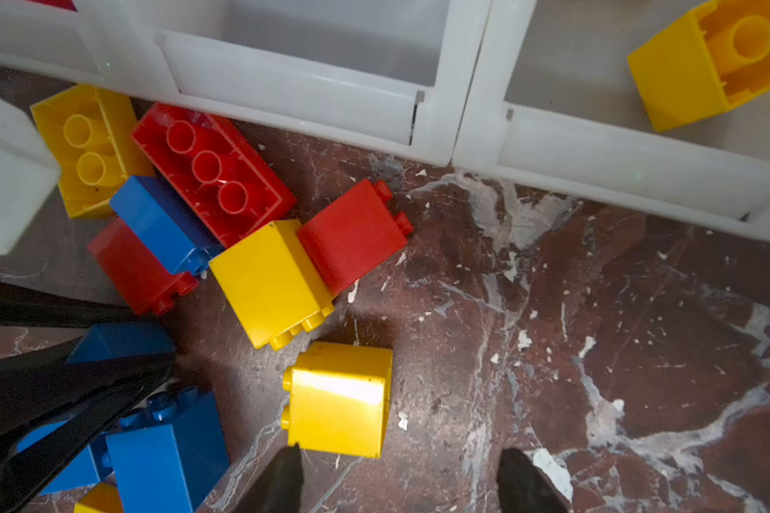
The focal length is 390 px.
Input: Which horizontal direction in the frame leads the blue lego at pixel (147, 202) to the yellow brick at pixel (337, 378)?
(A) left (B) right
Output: B
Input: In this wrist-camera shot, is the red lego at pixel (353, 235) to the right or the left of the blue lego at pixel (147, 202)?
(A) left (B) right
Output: B
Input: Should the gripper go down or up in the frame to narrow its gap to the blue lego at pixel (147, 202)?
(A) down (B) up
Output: B
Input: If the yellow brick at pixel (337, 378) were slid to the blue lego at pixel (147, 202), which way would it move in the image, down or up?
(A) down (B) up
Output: B
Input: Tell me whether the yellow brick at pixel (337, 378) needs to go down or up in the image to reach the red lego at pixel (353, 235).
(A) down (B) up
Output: B
